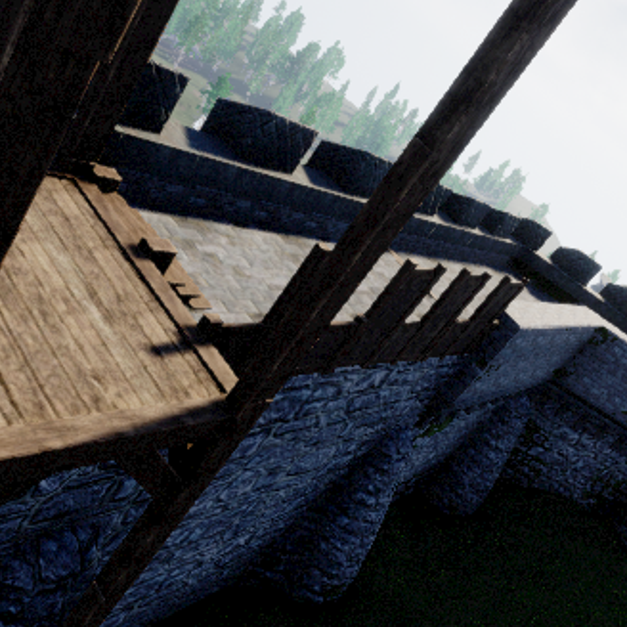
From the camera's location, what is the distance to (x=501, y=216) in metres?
19.7

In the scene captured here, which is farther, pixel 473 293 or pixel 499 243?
pixel 499 243

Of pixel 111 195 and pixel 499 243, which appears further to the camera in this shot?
pixel 499 243

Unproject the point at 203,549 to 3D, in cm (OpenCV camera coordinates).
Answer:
(-205, 457, 1217)

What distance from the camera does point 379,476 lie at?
14.6 metres

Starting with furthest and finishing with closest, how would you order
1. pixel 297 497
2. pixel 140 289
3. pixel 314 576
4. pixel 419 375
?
pixel 314 576 → pixel 297 497 → pixel 419 375 → pixel 140 289

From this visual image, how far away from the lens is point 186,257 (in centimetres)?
930

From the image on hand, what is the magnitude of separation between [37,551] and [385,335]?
5507 mm

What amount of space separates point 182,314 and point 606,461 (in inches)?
851

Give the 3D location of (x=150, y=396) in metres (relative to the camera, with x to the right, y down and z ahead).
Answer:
(-1.39, 0.73, 5.56)

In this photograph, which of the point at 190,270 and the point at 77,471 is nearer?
the point at 77,471

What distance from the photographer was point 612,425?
2158 centimetres

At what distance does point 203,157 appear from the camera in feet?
32.4

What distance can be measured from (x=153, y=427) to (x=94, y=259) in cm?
234

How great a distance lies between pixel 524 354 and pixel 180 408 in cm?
1177

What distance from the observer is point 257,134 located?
34.7 feet

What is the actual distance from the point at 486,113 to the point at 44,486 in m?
6.05

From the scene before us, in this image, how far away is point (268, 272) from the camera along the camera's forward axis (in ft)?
34.5

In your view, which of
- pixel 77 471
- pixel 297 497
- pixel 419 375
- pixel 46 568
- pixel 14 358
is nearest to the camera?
pixel 14 358

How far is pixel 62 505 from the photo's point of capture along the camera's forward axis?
7.69 metres

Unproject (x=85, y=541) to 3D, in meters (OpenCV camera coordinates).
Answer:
(-2.86, 2.93, 8.26)

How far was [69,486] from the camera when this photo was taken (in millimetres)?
7481

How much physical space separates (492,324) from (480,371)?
4.57ft
